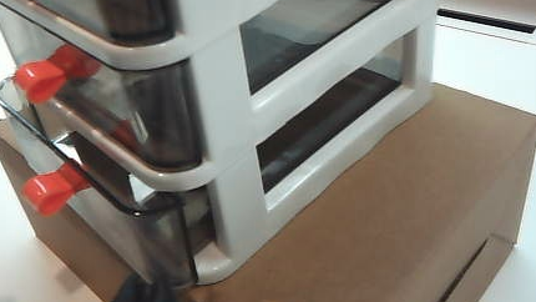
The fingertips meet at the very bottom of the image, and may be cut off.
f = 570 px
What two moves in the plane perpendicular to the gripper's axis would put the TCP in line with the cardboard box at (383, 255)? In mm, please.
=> Move 75 millimeters to the right and 87 millimeters down.
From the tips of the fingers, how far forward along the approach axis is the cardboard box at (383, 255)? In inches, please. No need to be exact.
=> Approximately 3 inches.
